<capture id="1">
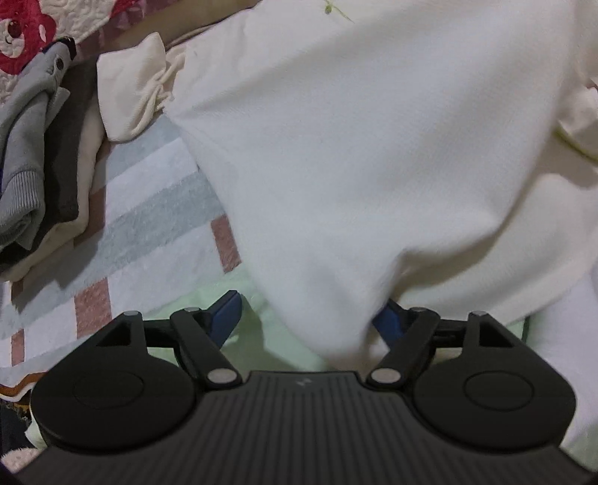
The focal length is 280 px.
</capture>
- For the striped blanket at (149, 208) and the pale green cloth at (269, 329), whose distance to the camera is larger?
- the striped blanket
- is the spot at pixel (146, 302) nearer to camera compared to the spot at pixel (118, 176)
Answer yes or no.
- yes
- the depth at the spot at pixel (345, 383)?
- around 6.3 cm
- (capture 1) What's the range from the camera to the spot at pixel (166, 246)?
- around 25.2 cm
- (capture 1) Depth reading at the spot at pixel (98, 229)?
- around 28.9 cm
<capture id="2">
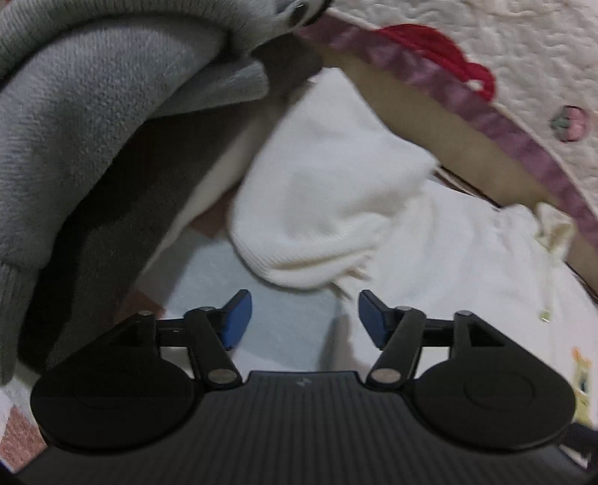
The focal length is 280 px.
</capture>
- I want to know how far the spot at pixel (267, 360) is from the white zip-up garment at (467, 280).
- around 23.4 cm
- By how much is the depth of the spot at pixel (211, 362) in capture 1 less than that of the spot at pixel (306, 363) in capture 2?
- 11.8 cm
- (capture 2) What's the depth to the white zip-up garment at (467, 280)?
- around 27.7 cm
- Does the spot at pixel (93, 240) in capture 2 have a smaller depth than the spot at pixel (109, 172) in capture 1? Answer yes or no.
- yes
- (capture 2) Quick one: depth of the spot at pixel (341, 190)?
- around 24.1 cm
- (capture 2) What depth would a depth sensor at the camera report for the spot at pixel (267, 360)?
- around 18.3 cm
